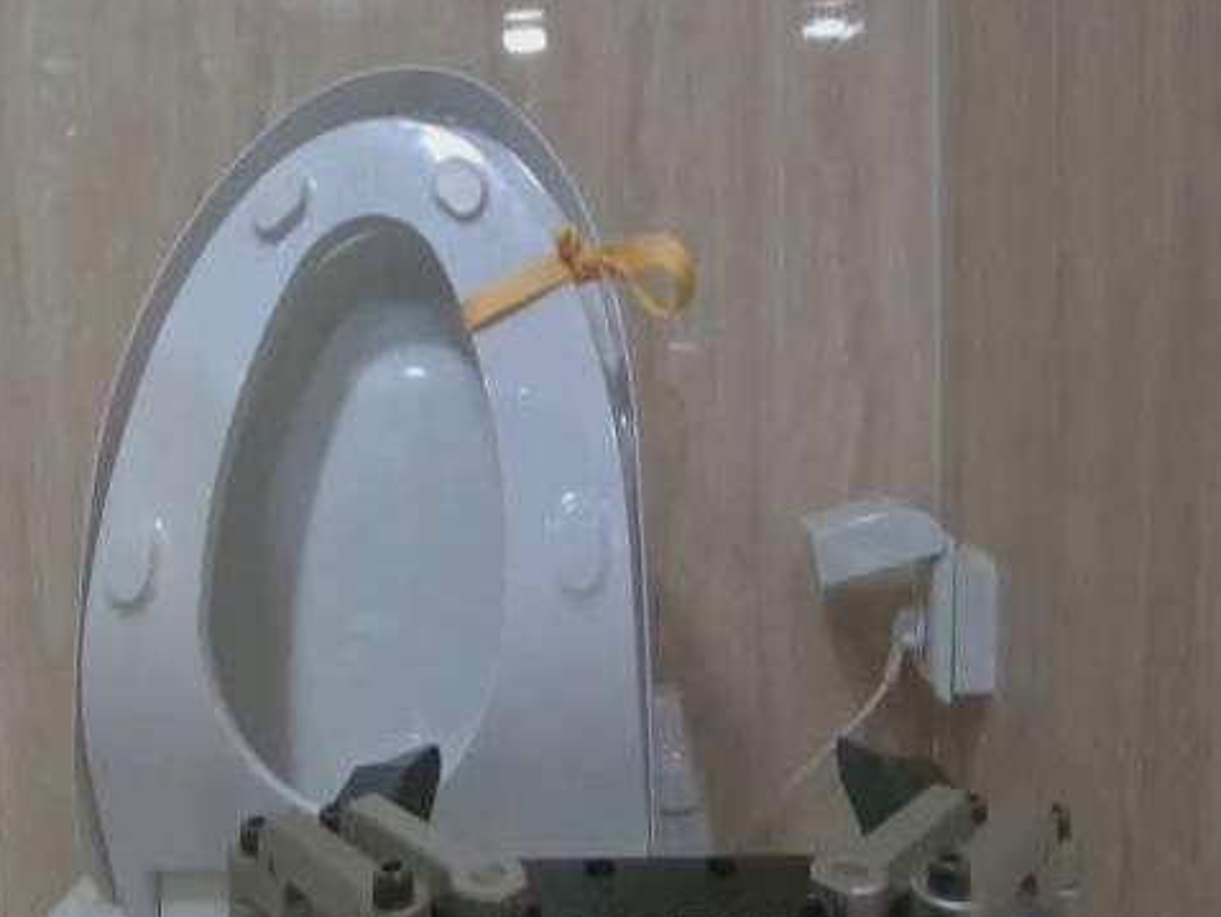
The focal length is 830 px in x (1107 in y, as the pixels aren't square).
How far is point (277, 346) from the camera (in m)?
0.52
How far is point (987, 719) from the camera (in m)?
0.69
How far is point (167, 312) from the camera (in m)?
0.53
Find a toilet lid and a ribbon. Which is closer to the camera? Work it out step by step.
Toilet lid: pixel (361, 535), depth: about 56.4 cm
Ribbon: pixel (578, 261), depth: about 49.3 cm
Comparison: 49.3 < 56.4
Closer: ribbon
